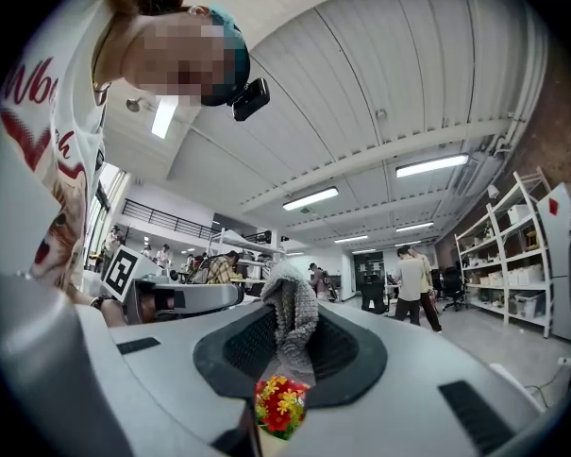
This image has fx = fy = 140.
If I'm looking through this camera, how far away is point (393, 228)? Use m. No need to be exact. 4.6 meters
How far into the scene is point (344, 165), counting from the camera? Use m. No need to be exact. 2.1 meters
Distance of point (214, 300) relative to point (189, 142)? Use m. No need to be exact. 2.7 meters
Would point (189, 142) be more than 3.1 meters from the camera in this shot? No
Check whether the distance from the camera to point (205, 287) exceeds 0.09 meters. Yes
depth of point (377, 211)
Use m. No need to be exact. 3.4 meters
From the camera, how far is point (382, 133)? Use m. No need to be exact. 1.6 meters
